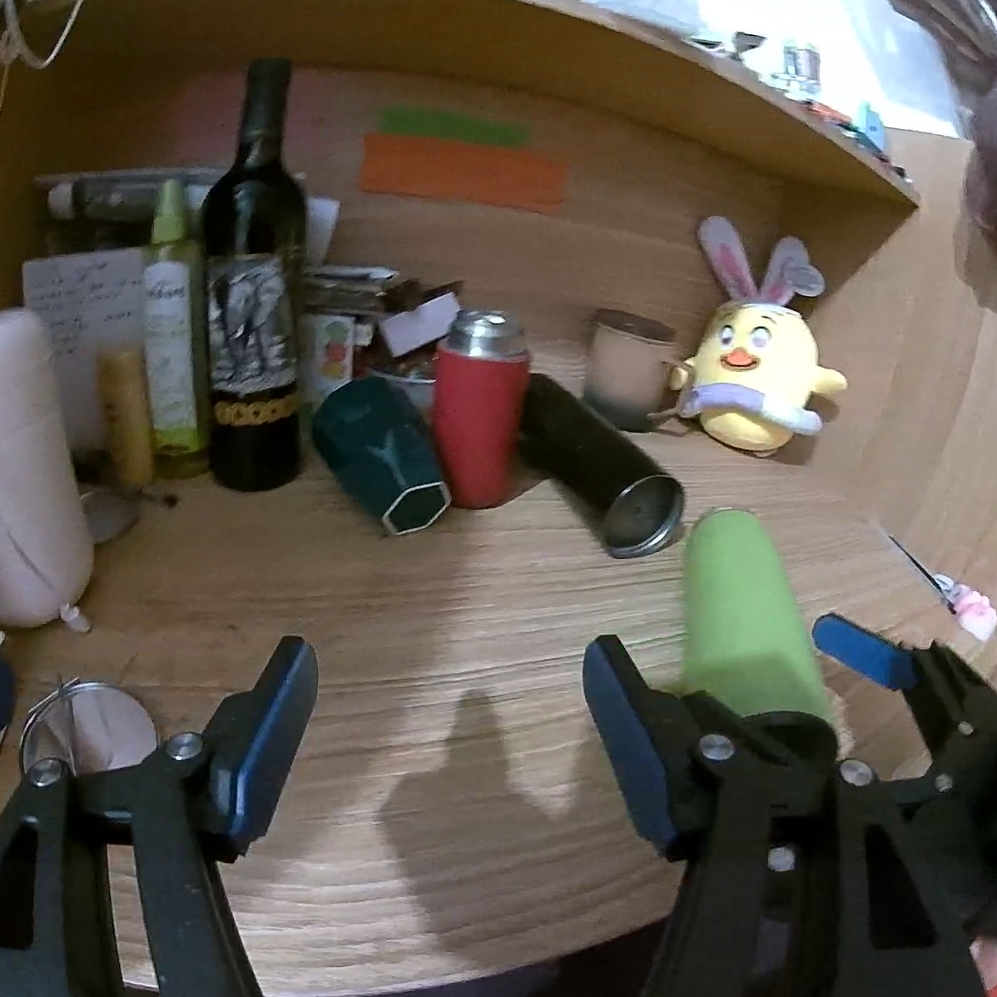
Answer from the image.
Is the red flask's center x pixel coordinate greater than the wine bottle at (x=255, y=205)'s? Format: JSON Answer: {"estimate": "yes"}
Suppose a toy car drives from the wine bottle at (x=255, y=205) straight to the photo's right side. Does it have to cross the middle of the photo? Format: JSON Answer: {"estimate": "yes"}
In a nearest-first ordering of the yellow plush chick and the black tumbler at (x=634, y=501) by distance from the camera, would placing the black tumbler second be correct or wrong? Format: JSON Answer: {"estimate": "wrong"}
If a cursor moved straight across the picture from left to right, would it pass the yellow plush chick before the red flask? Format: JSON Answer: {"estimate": "no"}
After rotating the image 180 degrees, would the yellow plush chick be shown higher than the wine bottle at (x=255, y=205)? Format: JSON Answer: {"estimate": "yes"}
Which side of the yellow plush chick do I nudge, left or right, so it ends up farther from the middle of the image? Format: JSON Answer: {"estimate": "left"}
